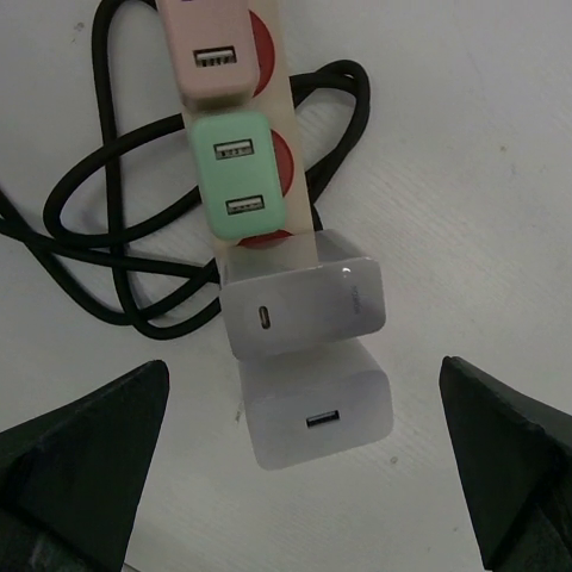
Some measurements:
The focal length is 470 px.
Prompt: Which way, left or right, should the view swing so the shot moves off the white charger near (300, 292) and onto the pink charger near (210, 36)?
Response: left

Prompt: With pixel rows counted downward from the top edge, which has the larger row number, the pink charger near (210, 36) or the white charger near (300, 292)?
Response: the white charger

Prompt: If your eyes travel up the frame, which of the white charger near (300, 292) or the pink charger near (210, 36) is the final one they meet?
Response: the pink charger

